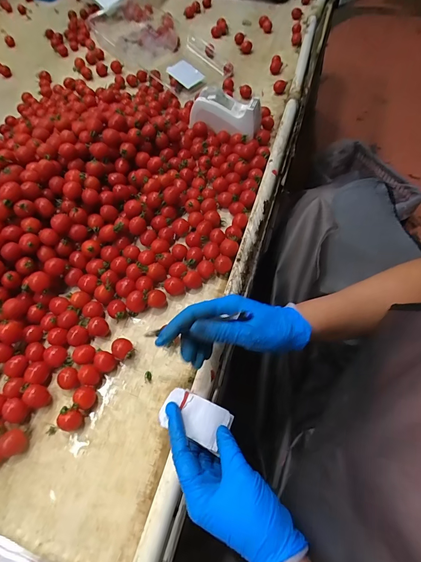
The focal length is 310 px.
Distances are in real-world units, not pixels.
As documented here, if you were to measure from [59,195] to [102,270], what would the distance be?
0.543ft

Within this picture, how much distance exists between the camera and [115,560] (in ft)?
1.08

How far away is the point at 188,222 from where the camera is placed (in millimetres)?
530

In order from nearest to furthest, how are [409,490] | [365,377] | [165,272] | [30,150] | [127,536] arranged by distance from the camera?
[409,490] < [365,377] < [127,536] < [165,272] < [30,150]

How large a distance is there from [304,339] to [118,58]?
0.88m

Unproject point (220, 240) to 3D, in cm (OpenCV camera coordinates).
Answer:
(1.6, -6.6, 50.7)

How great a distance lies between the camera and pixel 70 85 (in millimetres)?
794

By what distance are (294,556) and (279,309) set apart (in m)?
0.21

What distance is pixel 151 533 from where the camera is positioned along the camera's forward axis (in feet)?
1.05

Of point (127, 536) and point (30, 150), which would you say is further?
point (30, 150)

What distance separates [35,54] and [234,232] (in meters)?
0.89

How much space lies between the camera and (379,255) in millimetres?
447

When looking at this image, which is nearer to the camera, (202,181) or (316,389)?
(316,389)

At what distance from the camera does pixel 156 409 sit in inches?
15.87

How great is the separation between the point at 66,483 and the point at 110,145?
538 mm

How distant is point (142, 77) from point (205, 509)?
915mm

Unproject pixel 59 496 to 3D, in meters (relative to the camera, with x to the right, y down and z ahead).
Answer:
(-0.174, 0.249, 0.358)

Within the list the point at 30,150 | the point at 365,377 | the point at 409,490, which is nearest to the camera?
the point at 409,490

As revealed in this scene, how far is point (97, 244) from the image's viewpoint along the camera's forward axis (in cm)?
50.1

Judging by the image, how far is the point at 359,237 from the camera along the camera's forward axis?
0.45 m

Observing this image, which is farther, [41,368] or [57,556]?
[41,368]

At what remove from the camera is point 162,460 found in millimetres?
374

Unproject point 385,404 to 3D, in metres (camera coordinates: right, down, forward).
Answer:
(0.143, 0.101, 0.254)
